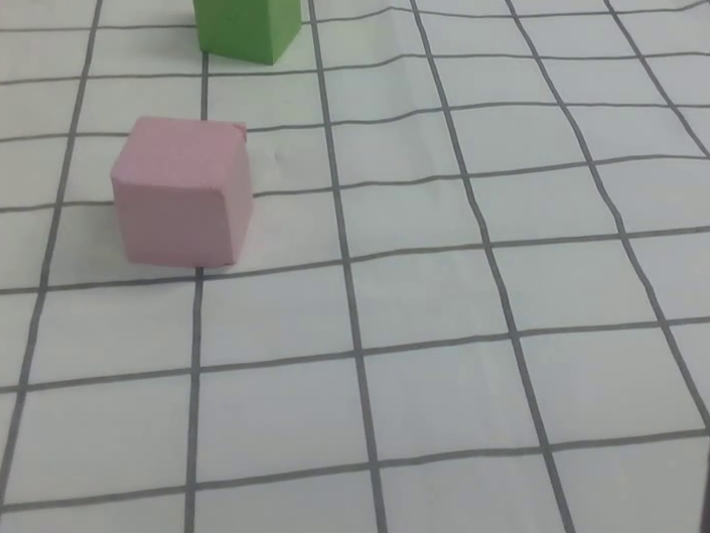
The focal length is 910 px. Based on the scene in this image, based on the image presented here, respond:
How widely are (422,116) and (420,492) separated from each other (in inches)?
6.48

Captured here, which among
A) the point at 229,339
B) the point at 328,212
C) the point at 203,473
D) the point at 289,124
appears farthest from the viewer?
the point at 289,124

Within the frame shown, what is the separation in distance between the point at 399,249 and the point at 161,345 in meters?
0.082

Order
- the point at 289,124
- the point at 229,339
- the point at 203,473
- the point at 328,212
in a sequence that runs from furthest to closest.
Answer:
the point at 289,124
the point at 328,212
the point at 229,339
the point at 203,473

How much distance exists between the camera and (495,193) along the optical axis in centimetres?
32.3

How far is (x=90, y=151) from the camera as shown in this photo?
0.343 metres

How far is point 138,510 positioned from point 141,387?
1.56 inches

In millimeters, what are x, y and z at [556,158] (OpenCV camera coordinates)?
(75, -40, 336)

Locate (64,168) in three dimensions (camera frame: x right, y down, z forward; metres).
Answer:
(-0.104, -0.035, 0.336)

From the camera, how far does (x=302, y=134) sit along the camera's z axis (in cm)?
34.9

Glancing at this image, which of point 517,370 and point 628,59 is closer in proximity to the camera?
point 517,370

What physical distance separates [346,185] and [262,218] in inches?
1.31

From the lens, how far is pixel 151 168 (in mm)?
283

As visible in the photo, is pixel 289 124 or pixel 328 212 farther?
pixel 289 124

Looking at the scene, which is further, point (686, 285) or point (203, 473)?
point (686, 285)

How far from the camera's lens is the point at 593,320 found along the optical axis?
281mm

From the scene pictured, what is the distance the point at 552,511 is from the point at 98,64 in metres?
0.259

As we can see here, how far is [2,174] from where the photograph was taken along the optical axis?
1.099 feet

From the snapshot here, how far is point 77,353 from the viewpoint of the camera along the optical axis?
0.906 ft

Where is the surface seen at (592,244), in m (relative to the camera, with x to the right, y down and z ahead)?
(0.080, -0.007, 0.304)

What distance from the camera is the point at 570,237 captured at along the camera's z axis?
0.307 m

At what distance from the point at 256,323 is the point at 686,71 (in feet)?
0.707

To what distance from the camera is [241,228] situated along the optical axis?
0.301 metres
